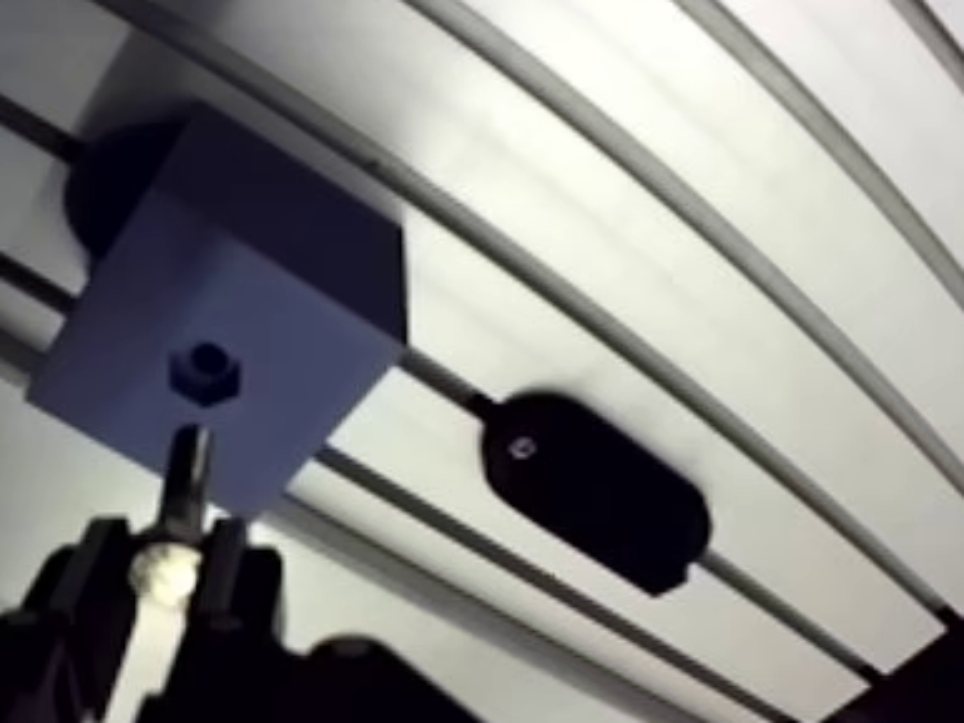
1. I'm about to grab the blue-grey block. How wide is it?
To fit around the blue-grey block, the fingers should spread 0.074 meters.
2. How far does the camera sit from the blue-grey block?
As far as I can tell, the blue-grey block is 0.226 meters from the camera.
